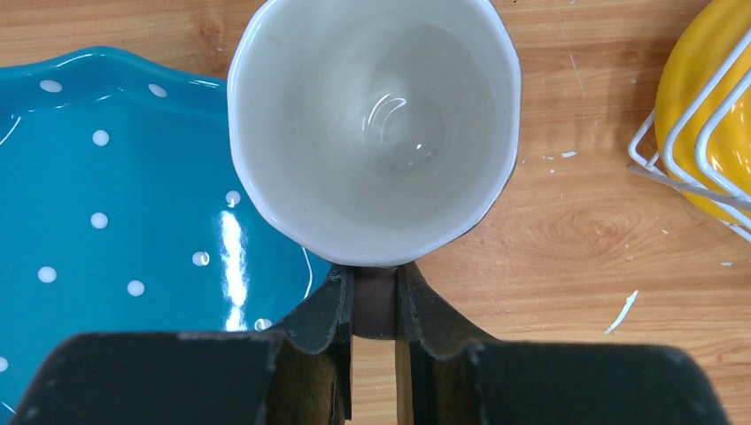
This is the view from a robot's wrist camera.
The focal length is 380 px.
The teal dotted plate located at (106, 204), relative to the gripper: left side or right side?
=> left
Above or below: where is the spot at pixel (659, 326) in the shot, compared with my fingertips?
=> below
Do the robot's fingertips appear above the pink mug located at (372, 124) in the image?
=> no
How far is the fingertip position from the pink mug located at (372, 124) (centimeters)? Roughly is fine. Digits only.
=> 5
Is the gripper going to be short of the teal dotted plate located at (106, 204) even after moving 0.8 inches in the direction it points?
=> yes
